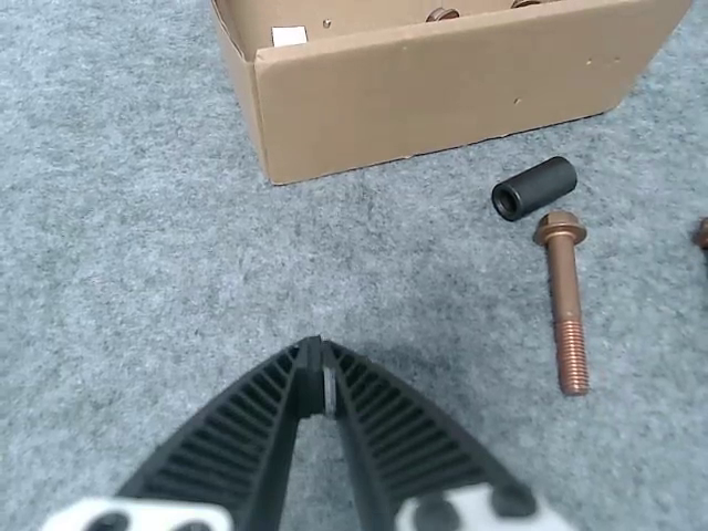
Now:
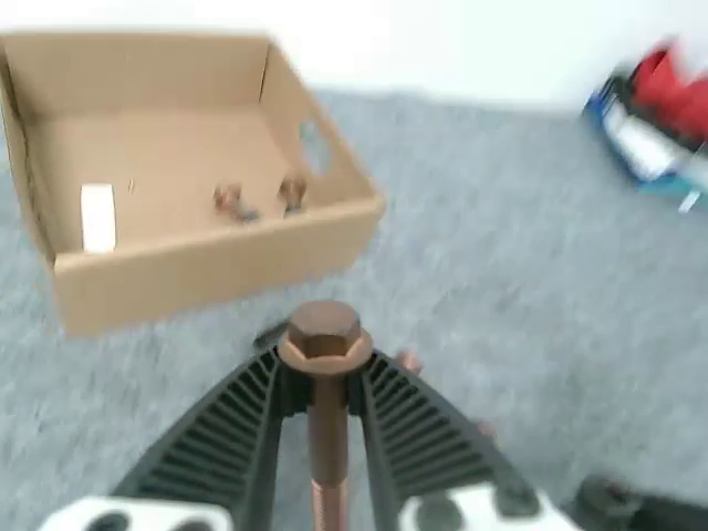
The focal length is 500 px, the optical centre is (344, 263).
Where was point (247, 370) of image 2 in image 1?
on the gripper
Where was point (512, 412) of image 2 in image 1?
out of view
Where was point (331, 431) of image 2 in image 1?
moved
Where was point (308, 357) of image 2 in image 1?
moved
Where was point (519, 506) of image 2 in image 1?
on the gripper
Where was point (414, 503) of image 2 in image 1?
on the gripper
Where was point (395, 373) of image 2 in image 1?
on the gripper
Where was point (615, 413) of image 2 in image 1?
out of view
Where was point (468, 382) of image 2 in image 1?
out of view
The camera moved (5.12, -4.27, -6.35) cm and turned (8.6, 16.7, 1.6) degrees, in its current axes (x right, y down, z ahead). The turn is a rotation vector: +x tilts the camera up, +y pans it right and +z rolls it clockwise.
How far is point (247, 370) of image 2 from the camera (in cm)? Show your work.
In image 1: it moves with the camera, so can't triangulate
Estimated depth ~ 11.5 cm
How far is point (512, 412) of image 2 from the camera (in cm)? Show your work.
In image 1: out of view, so can't triangulate
Estimated depth ~ 32.4 cm
